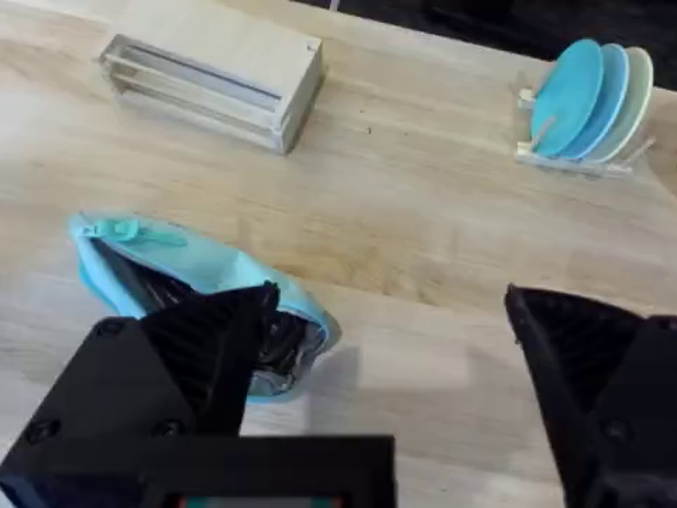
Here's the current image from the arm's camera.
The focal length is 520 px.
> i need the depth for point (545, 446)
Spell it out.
Eighteen inches.
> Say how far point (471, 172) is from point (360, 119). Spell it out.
Five inches.
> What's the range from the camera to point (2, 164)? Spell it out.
Twenty-one inches.
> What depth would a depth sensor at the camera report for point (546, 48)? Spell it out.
Sixty-one inches.
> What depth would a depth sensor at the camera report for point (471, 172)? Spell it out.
Twenty-one inches.
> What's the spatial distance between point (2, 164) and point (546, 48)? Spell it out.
Fifty-nine inches.
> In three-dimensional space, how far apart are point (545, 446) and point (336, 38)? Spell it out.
Nineteen inches.
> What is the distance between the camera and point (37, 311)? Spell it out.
Nineteen inches.
